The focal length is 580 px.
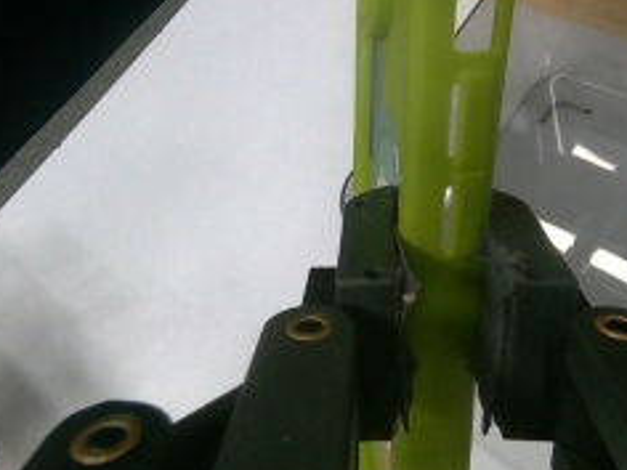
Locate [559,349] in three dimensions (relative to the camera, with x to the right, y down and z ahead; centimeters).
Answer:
(3.2, 1.5, 7.3)

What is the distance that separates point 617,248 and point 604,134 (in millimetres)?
69

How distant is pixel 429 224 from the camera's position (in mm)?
83

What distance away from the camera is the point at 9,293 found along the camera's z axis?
43.1cm

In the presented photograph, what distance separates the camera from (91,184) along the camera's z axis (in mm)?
446

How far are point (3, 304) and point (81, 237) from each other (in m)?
0.069

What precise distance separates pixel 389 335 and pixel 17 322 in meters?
0.403

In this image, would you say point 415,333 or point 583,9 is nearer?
point 415,333

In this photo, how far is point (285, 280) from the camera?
0.348 m

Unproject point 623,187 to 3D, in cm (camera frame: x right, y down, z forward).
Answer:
(16.4, -2.5, 29.0)

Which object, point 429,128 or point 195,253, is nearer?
point 429,128

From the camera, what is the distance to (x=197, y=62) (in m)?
0.458

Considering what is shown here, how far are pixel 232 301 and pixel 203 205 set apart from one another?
76mm

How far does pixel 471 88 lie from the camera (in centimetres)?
7.5

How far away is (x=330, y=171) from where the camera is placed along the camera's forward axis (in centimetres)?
36.7

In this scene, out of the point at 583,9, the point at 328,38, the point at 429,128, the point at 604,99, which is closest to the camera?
the point at 429,128

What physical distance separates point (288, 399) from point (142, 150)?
0.409 meters

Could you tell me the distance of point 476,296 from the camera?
0.086 meters

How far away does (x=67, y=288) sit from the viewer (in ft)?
1.353

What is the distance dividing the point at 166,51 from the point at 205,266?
8.10 inches

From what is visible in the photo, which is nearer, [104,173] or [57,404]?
[57,404]

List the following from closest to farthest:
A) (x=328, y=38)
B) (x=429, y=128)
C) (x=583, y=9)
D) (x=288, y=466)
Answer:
(x=288, y=466)
(x=429, y=128)
(x=583, y=9)
(x=328, y=38)

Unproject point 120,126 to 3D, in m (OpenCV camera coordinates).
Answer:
(-0.148, -0.085, 0.461)
